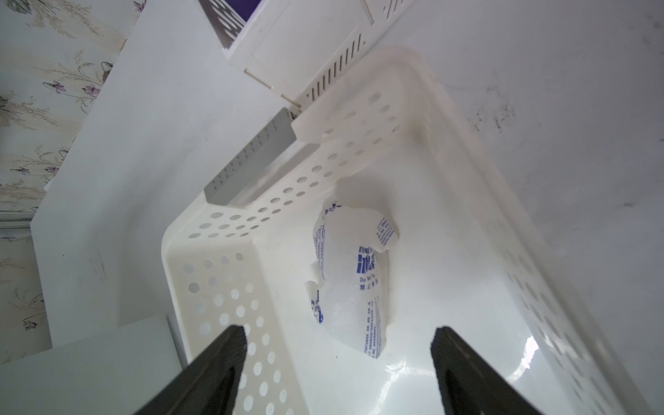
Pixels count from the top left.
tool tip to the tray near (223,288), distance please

14.0 cm

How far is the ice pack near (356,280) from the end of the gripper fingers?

6.1 cm

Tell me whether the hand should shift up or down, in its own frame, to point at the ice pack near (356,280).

down

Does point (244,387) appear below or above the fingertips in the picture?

below

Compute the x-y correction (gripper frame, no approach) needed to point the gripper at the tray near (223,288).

left: 9.5 cm and down: 5.8 cm

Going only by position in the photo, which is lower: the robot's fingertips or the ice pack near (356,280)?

the robot's fingertips

